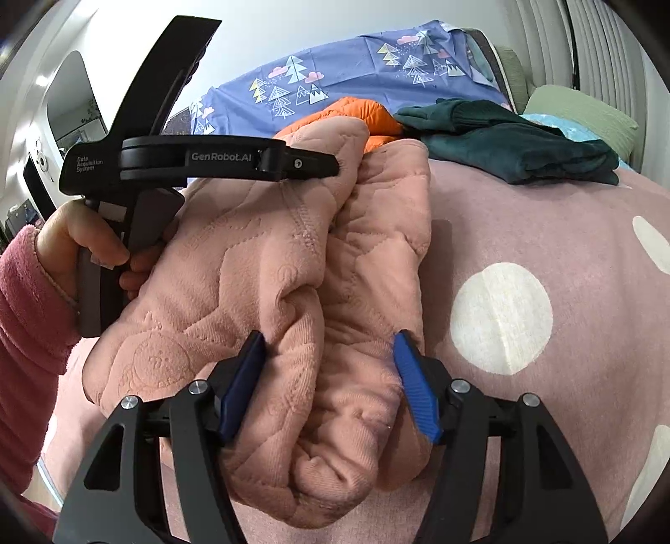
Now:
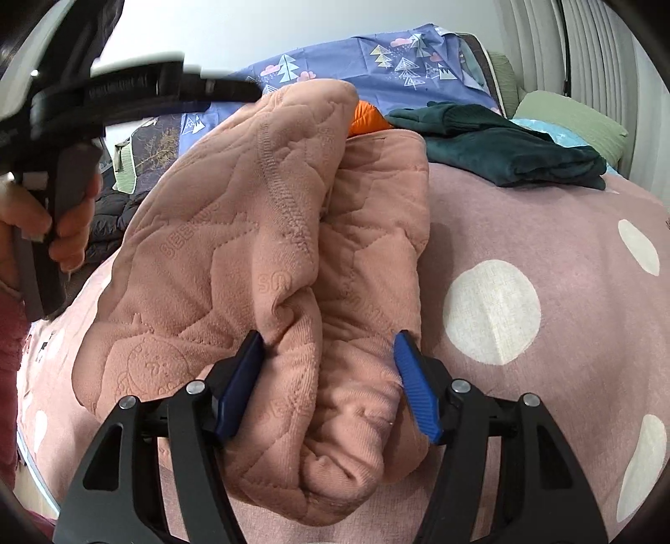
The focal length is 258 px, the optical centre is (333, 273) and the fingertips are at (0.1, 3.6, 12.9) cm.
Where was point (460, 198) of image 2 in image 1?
[470, 198]
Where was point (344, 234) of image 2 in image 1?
[346, 241]
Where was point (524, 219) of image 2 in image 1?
[535, 217]
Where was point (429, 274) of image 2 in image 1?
[435, 278]
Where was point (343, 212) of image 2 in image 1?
[347, 222]
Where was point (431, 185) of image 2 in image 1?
[436, 186]
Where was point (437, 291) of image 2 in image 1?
[443, 295]
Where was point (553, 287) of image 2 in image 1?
[566, 290]
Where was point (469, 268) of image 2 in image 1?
[478, 271]
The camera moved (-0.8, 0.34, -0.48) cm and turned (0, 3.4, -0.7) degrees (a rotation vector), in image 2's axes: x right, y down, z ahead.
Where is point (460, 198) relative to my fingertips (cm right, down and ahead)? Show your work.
In image 1: (470, 198)
Lens distortion: too large to triangulate
Depth by eye ≈ 21.7 cm
Right of the camera ≈ 12.2 cm
Down from the camera ≈ -7.1 cm
Offset = (right, down, depth) − fingertips = (12.2, -7.1, 21.7) − (0.1, 3.6, 12.9) = (12.1, -10.7, 8.8) cm
Would closing now pinch that exact spot? no
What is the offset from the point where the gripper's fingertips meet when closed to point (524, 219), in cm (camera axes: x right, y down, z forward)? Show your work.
In image 1: (535, 217)
Lens distortion: too large to triangulate
Depth by eye ≈ 17.4 cm
Right of the camera ≈ 16.6 cm
Down from the camera ≈ -4.7 cm
Offset = (right, down, depth) − fingertips = (16.6, -4.7, 17.4) − (0.1, 3.6, 12.9) = (16.5, -8.3, 4.5) cm
Would closing now pinch that exact spot? no
